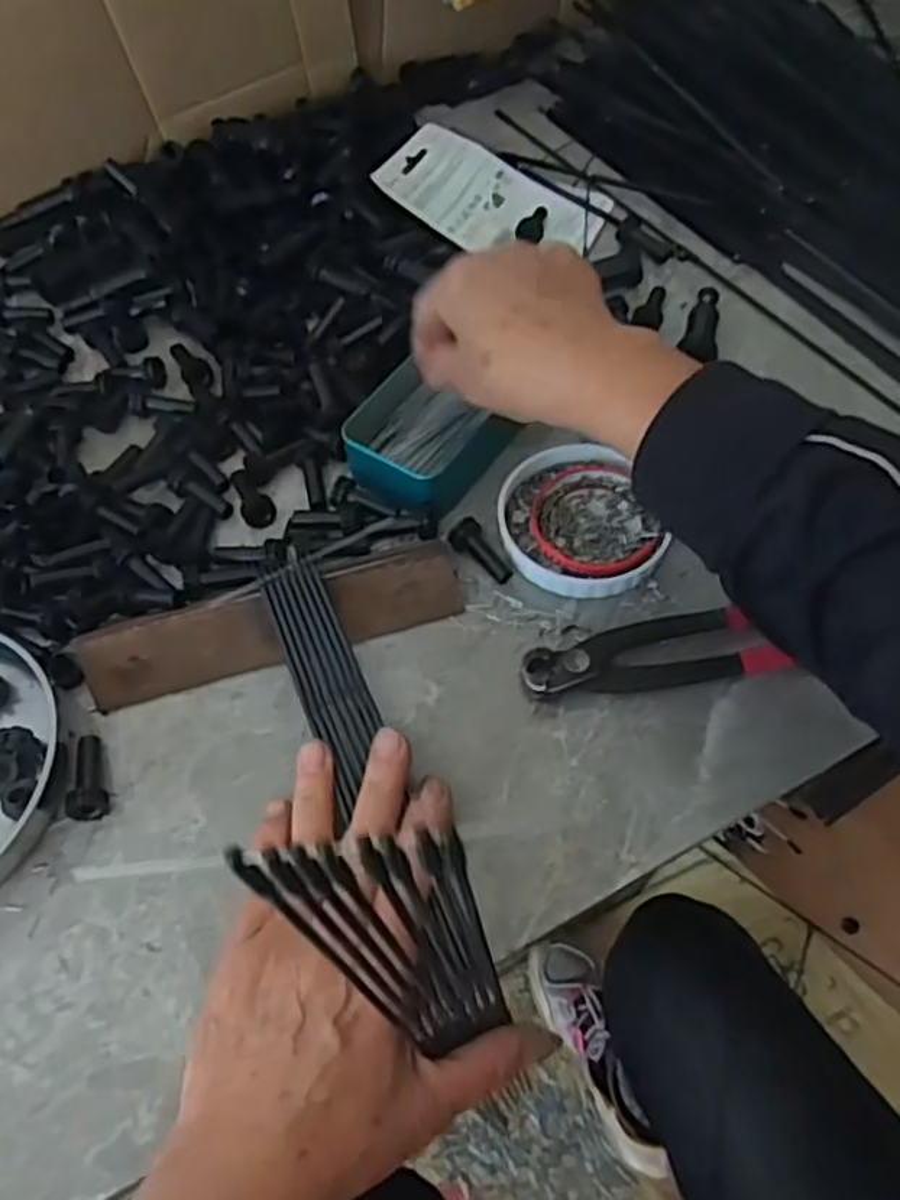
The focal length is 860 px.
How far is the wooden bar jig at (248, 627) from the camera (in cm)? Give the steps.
Edge pixels: (84, 676), (458, 573)
Physical size ≈ 18.9 cm
Apparent size = √((458 - 84)² + (676 - 573)²) = 388 px
Depth = focal length · physical size / apparent size = 860 · 18.9 / 388 = 41.9 cm
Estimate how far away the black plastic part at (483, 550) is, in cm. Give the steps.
Edge pixels: (459, 521), (503, 584)
Physical size ≈ 3.9 cm
Apparent size = √((503 - 459)² + (584 - 521)²) = 77 px
Depth = focal length · physical size / apparent size = 860 · 3.9 / 77 = 43.6 cm
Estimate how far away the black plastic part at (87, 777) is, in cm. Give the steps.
Edge pixels: (87, 734), (87, 821)
Physical size ≈ 3.9 cm
Apparent size = 821 - 734 = 87 px
Depth = focal length · physical size / apparent size = 860 · 3.9 / 87 = 38.6 cm
